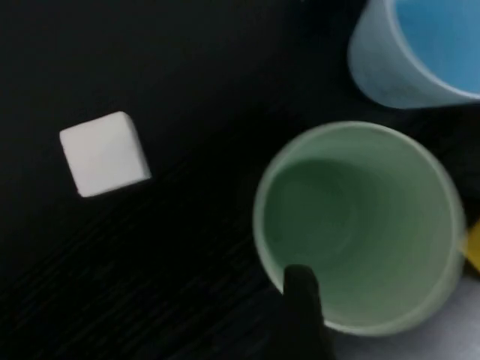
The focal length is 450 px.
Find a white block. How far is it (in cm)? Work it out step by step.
Pixel: (102, 149)
Endpoints: (69, 166), (139, 142)
Size in the image = √((139 - 69)² + (166 - 142)²) = 74 px
True size ≈ 3.7 cm
Distance = focal length · true size / size in the image = 450 · 3.7 / 74 = 22.5 cm
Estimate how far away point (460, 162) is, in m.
0.273
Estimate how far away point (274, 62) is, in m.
0.276
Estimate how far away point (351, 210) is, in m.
0.253
